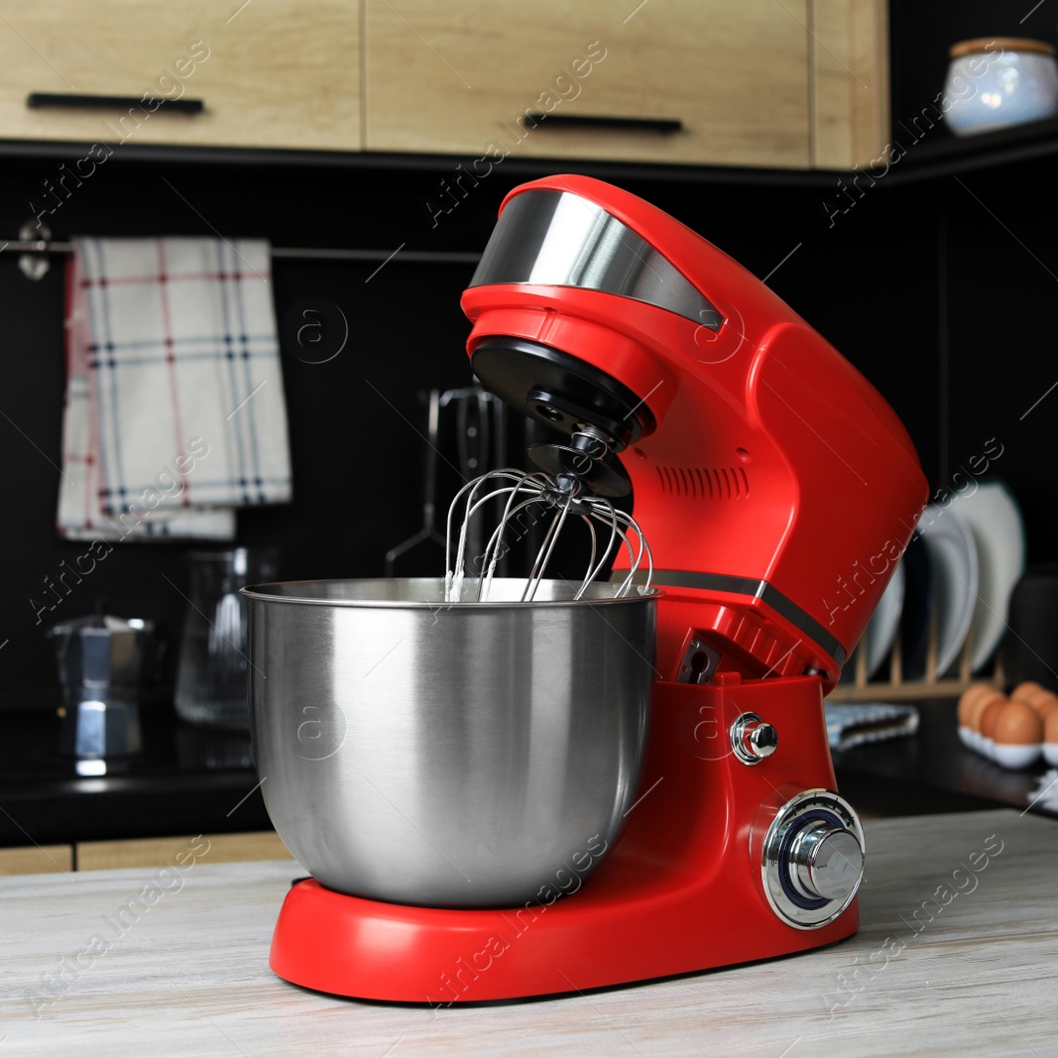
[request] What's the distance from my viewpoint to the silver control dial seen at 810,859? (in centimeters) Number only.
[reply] 129.8
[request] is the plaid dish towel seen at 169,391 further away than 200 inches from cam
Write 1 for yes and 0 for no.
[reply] 0
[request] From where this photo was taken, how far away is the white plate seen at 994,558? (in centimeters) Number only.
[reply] 251.4
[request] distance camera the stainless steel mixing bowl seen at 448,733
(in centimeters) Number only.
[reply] 119.3
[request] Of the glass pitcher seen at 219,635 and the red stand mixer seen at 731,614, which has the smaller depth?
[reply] red stand mixer
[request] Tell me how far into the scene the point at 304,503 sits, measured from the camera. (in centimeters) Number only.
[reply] 255.2
